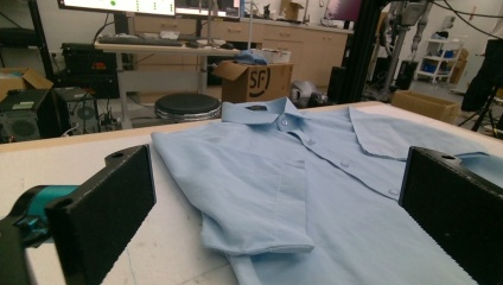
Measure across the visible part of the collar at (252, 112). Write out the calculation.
Real size ≈ 13.8 cm
Opposite edges: (222, 115), (296, 109)
Size in the image = sqrt((296 - 222)^2 + (115 - 109)^2) = 74 px
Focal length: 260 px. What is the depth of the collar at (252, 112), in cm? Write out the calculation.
Depth = focal length * real size / size in the image = 260 * 13.8 / 74 = 48.5 cm
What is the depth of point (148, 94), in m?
2.471
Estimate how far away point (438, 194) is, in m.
0.080
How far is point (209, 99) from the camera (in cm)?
133.6
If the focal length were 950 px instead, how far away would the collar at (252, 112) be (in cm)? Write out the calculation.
Depth = focal length * real size / size in the image = 950 * 13.8 / 74 = 177.2 cm
